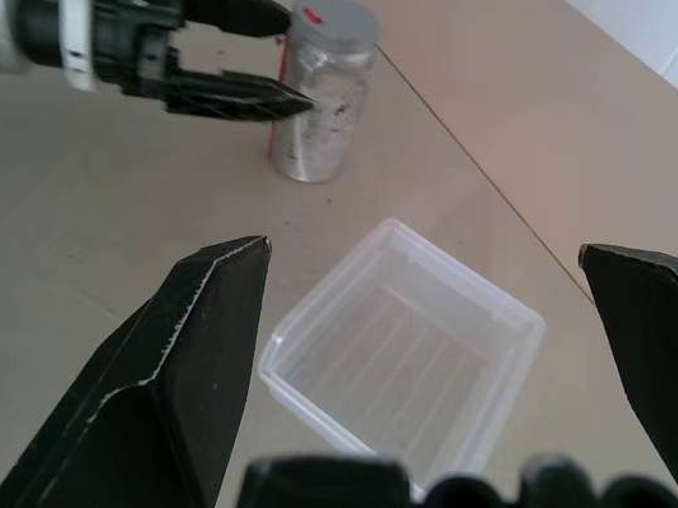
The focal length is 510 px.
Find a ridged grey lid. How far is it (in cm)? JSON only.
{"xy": [336, 23], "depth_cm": 28.0}
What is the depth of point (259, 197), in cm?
31.9
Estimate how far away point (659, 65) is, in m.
0.66
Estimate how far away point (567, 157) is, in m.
0.46
